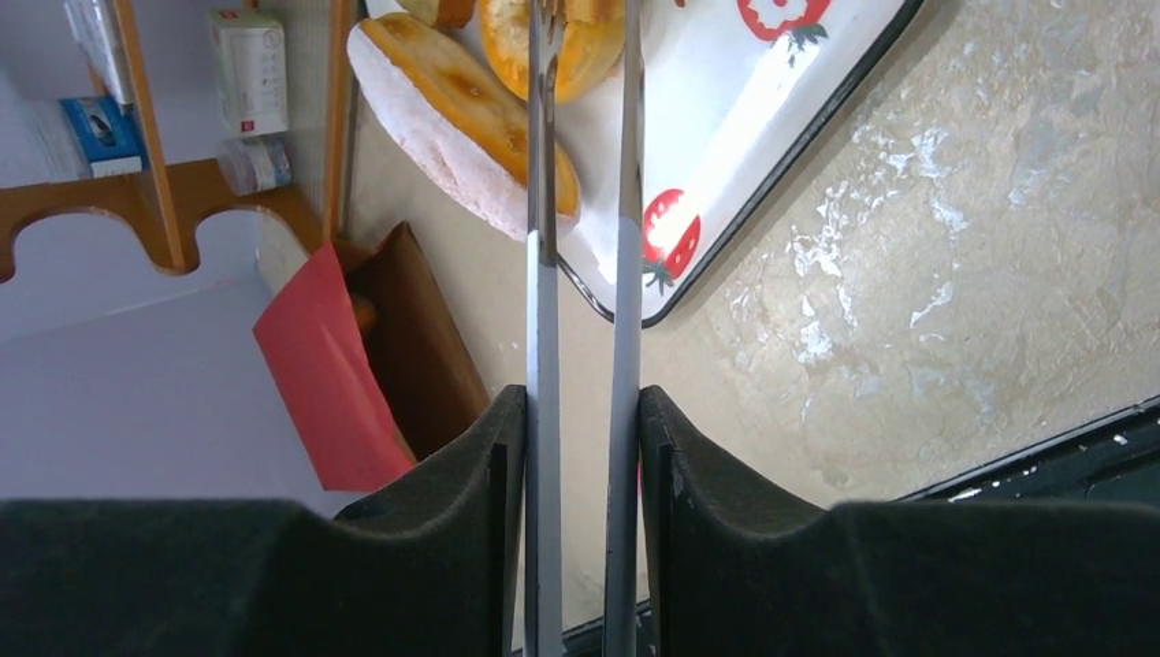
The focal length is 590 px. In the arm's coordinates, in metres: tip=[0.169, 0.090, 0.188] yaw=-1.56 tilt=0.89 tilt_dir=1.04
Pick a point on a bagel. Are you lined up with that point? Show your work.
Bagel: at (580, 41)
Going straight down, the gripper lands at: (879, 242)
Offset right in the picture ≈ -0.139 m
Offset up in the picture ≈ 0.078 m
Picture right, in the arm's axes = (cos(yaw), sin(yaw)) = (cos(-1.56), sin(-1.56)) = (0.011, -1.000)
Picture up, in the arm's axes = (-sin(yaw), cos(yaw)) = (1.000, 0.011)
Move = offset right × picture right + offset up × picture up = -0.139 × (0.011, -1.000) + 0.078 × (1.000, 0.011) = (0.076, 0.140) m
New position = tip + move = (0.169, 0.090) + (0.076, 0.140) = (0.245, 0.230) m
Length of the move = √(0.076² + 0.140²) = 0.159 m
Lined up (within 0.02 m)? 0.159 ≥ 0.02, so no
